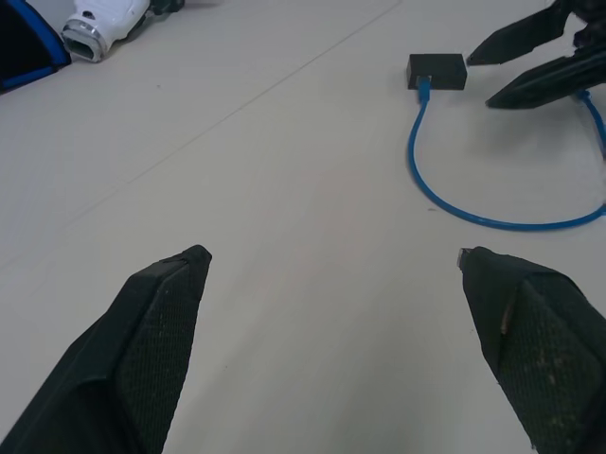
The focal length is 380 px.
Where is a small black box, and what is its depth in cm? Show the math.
Location: (436, 70)
Opposite edges: (406, 72), (466, 72)
Size in pixels = 466 - 406 = 60 px
True size ~ 5.2 cm
Depth = focal length * true size / size in pixels = 380 * 5.2 / 60 = 32.9 cm
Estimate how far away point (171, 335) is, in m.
0.075
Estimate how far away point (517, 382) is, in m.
0.073
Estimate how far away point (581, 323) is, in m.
0.061
